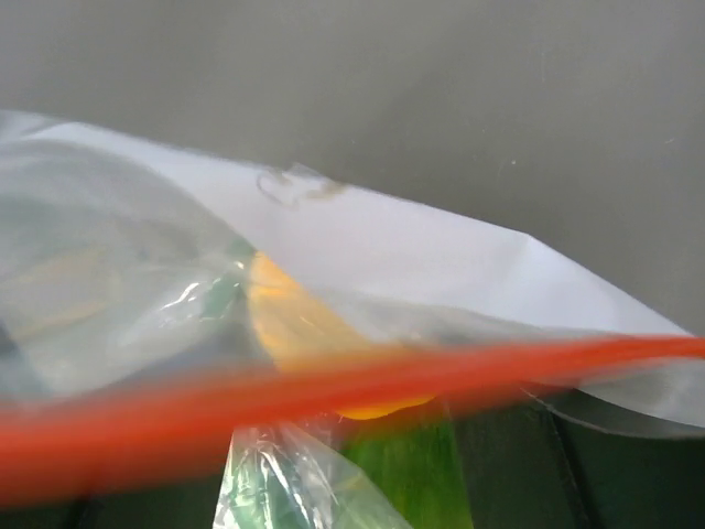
How far does the camera sit from the spot at pixel 228,75? Measure in m. No need to be exact.
0.21 m
In three-dimensional space, how far apart are the spot at pixel 370,74 and the spot at pixel 29,268? Measure in m. No need to be exact.
0.20 m
Is the spot at pixel 370,74 further back in the scene than the spot at pixel 65,163? (Y/N)
N
what is distance of the spot at pixel 622,109 to the camera
Measure in m. No need to be exact.
0.18 m
Is the spot at pixel 29,268 more in the foreground than the spot at pixel 458,321? (Y/N)
N
please estimate depth for the spot at pixel 541,445
Measure in m. No need to be exact.
0.07 m
